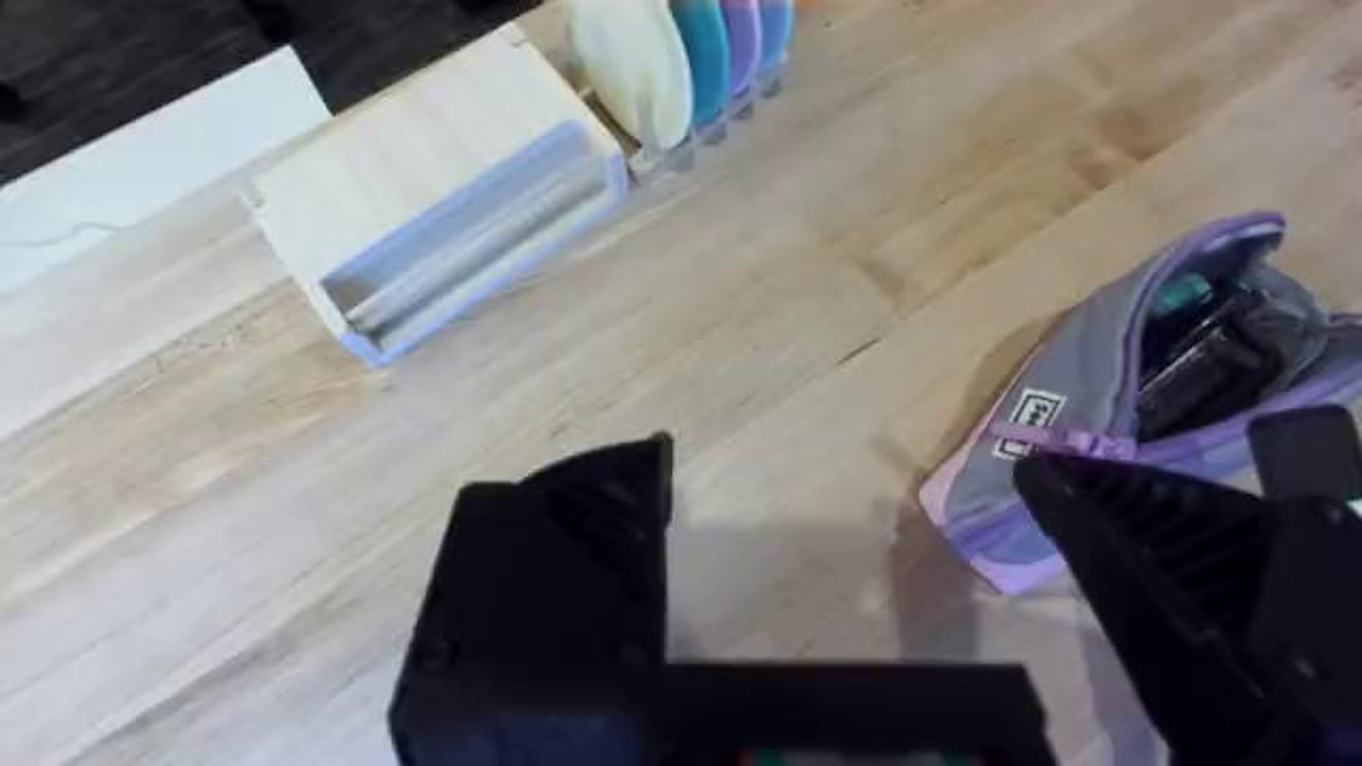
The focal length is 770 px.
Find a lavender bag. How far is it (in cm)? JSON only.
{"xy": [1107, 426], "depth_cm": 33.6}
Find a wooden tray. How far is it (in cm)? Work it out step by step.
Pixel: (437, 203)
Edges: (298, 284), (579, 95)
Apparent span = √((579 − 298)² + (284 − 95)²) = 339 px
Physical span ≈ 18.5 cm
Distance = focal length × physical span ÷ apparent span = 770 × 18.5 ÷ 339 = 42.0 cm
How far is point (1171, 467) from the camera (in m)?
0.33
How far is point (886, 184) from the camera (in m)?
0.47
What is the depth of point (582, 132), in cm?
43.6
